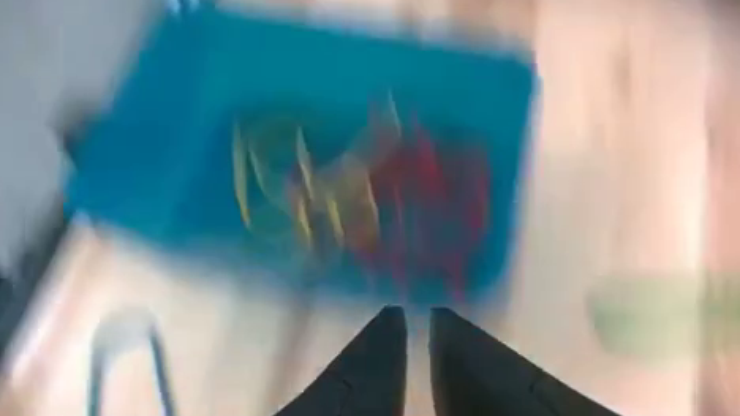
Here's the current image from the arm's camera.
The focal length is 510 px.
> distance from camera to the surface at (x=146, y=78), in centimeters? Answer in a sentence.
The surface at (x=146, y=78) has a depth from the camera of 24 centimeters.
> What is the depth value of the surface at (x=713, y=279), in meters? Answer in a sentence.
From the lens, the surface at (x=713, y=279) is about 0.24 meters away.
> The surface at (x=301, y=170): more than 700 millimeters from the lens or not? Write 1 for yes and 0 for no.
0
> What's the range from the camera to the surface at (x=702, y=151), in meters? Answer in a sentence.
Seen from the camera, the surface at (x=702, y=151) lies at a depth of 0.27 meters.
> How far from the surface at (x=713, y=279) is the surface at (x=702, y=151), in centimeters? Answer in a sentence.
The vector from the surface at (x=702, y=151) to the surface at (x=713, y=279) has a length of 7 centimeters.
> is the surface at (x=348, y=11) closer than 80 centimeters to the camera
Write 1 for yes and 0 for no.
1
